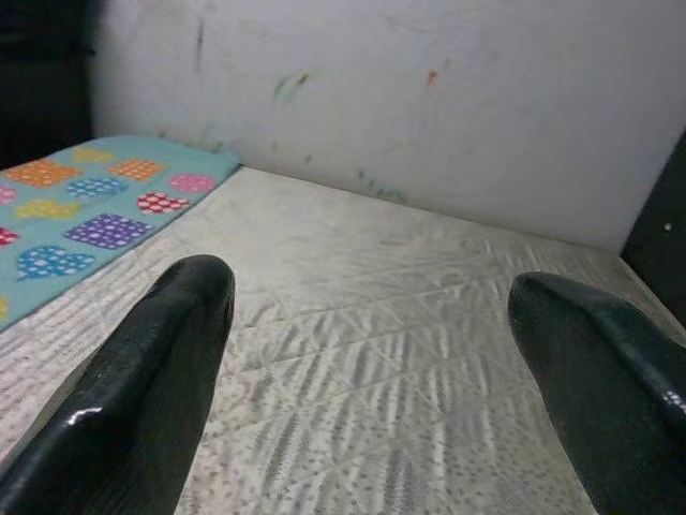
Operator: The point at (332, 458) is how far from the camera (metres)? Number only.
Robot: 0.536
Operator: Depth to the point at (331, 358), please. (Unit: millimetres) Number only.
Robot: 693
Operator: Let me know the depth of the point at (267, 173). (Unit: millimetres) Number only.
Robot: 1386
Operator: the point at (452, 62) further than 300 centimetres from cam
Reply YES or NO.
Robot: NO.
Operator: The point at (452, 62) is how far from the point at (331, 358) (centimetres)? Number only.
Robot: 92.9
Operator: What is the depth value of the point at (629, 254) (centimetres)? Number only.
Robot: 125.4
